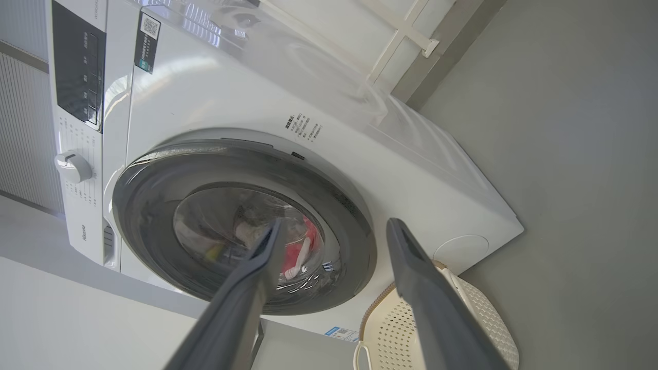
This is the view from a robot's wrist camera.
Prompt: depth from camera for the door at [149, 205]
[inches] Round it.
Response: Close to 15in.

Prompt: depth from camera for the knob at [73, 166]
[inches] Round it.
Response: Close to 15in.

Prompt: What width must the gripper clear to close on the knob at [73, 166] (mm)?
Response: I'd put it at 45mm.

